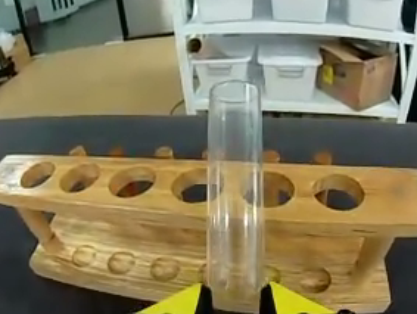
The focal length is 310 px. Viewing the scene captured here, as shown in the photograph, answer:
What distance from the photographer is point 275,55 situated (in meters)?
1.443

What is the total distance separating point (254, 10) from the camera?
138.6cm

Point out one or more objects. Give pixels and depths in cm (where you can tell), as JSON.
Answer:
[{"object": "rack", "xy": [383, 217], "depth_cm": 10.5}, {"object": "clear glass tube", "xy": [233, 169]}]

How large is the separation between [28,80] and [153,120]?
130.07 inches

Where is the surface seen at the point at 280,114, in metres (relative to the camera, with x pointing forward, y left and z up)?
(1.583, -0.372, 0.225)

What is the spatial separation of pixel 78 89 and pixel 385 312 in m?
2.691

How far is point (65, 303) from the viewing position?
7.07 inches

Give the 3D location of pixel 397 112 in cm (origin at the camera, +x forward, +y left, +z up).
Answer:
(141.7, -98.4, 24.8)

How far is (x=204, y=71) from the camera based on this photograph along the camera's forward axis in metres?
1.531

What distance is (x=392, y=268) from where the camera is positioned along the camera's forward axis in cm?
17.0

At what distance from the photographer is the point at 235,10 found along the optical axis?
129.9 cm

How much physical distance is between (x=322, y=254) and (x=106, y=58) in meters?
3.189

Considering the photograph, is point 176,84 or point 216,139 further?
point 176,84

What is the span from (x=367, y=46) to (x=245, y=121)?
5.259ft

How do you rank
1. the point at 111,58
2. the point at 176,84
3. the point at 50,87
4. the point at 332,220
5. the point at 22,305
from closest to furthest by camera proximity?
the point at 332,220 → the point at 22,305 → the point at 176,84 → the point at 50,87 → the point at 111,58

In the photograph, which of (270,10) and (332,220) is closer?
(332,220)

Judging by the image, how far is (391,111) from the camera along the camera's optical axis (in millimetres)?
1429

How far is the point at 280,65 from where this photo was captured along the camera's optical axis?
139.3 centimetres
